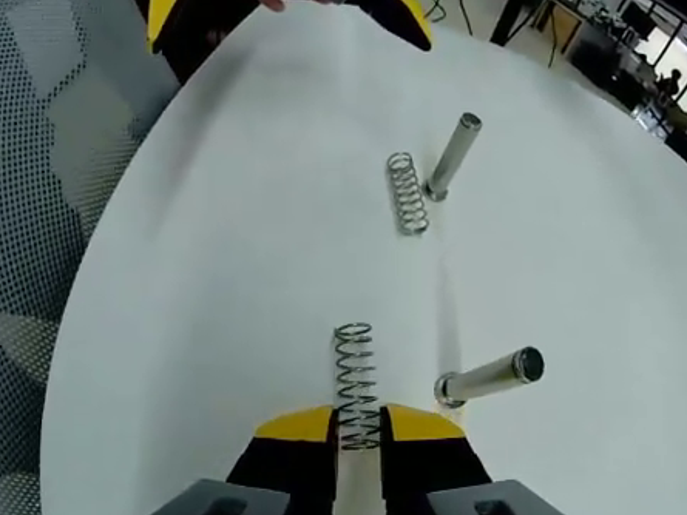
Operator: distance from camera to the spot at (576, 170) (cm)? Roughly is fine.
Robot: About 25 cm.
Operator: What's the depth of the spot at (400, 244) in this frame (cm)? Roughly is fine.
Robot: About 17 cm.
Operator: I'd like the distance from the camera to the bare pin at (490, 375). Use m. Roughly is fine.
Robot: About 0.10 m.
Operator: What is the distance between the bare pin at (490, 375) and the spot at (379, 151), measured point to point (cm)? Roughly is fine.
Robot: About 16 cm.
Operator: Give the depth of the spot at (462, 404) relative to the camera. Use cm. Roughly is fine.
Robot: About 13 cm.
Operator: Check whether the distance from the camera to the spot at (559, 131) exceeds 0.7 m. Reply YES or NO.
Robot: NO.
